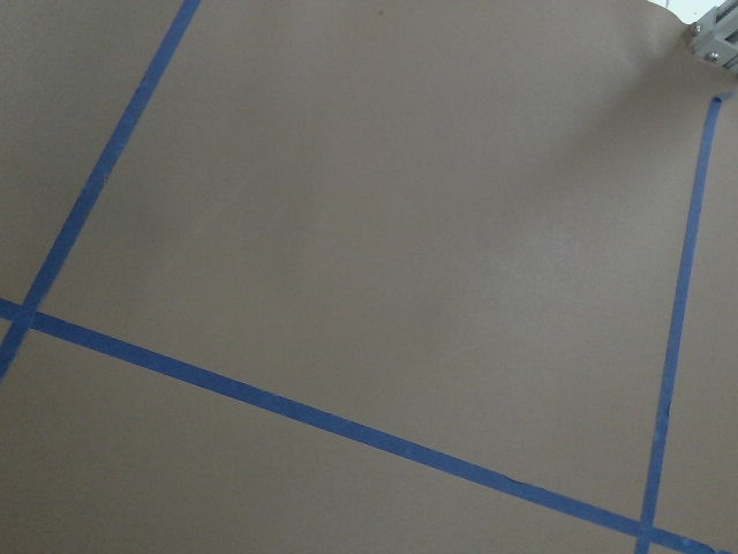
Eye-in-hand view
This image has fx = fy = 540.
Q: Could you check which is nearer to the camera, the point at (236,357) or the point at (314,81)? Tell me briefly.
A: The point at (236,357).
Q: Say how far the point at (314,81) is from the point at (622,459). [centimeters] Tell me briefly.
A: Straight line: 32.5 cm.
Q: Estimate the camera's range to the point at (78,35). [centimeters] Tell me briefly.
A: Around 33.8 cm.
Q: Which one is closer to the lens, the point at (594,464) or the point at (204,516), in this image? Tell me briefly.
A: Closer: the point at (204,516)
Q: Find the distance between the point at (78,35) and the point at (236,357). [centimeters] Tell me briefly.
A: Estimated: 22.8 cm.
